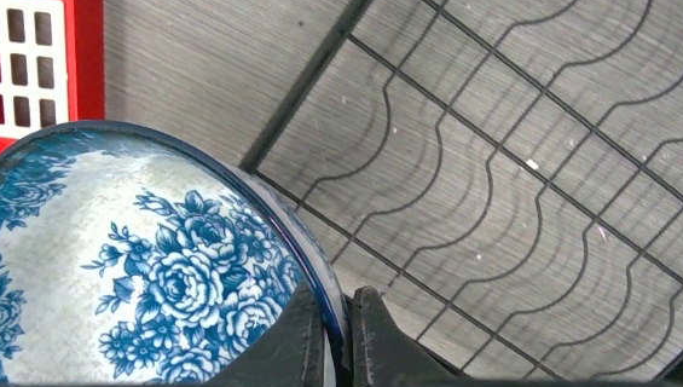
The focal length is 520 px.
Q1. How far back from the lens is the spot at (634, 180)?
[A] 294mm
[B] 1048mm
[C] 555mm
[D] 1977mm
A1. A

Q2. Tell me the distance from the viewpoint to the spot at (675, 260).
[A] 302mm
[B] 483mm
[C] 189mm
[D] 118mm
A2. A

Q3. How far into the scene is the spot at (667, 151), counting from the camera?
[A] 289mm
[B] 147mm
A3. A

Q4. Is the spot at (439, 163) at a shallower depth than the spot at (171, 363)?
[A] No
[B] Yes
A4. A

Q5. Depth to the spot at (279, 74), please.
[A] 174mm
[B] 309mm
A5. B

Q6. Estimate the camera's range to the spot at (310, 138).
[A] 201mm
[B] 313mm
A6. B

